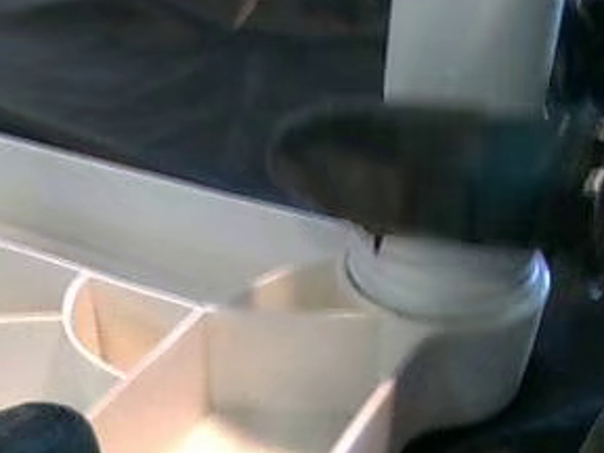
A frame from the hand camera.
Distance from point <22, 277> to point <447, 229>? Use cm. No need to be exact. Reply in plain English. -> Measured in 3D, the distance from point <447, 229> to point <22, 277> is 12 cm.
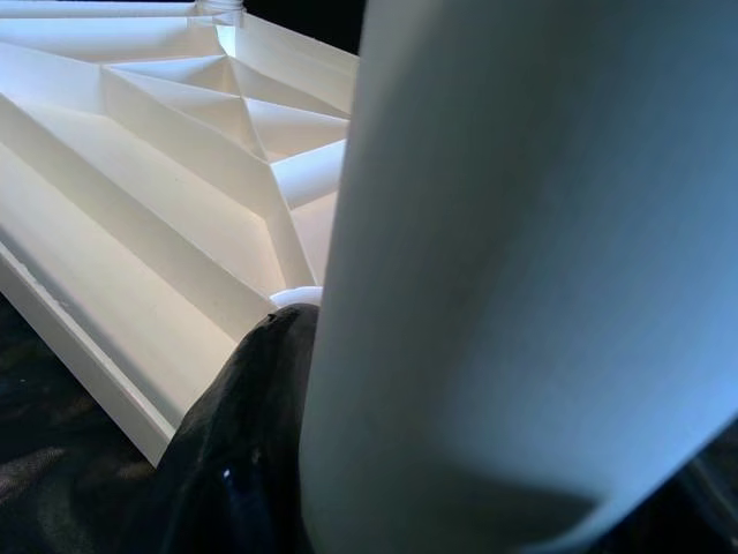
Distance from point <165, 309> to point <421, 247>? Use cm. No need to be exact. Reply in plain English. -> Measured in 3D, the distance from point <421, 247> to point <165, 309> is 12 cm.
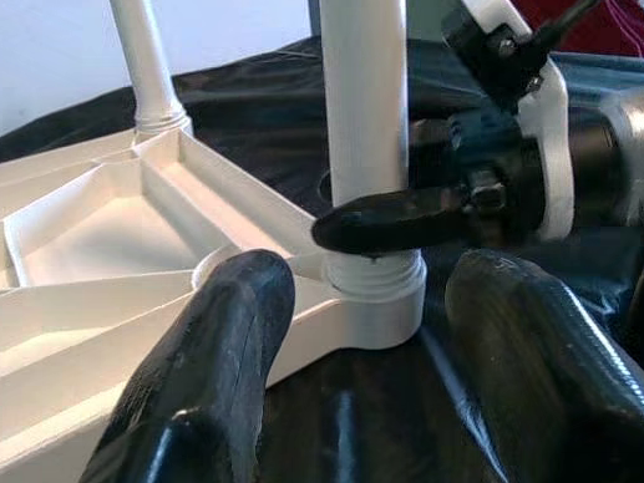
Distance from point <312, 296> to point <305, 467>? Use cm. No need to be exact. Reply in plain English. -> Measured in 3D, the distance from point <305, 467> to point <312, 296> is 7 cm.
